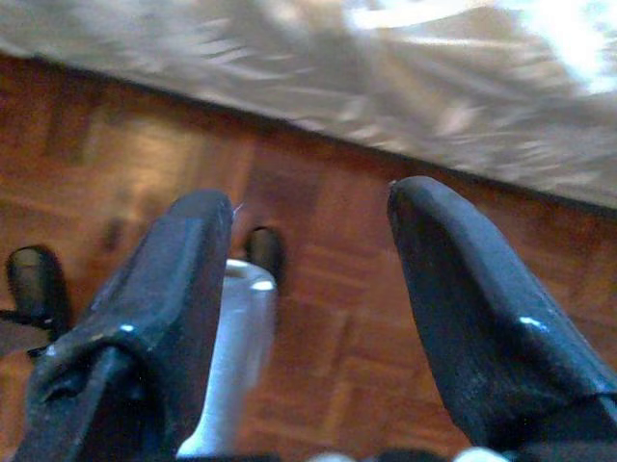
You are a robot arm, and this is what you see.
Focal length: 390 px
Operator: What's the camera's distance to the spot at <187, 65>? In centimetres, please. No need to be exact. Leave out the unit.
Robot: 43
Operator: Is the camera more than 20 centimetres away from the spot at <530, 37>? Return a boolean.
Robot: True
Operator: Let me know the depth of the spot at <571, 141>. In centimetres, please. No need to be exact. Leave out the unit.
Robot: 41
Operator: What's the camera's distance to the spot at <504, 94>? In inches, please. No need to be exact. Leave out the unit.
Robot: 14
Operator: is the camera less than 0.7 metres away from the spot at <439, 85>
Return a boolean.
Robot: True
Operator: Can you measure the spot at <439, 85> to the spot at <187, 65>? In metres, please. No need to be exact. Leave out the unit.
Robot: 0.27
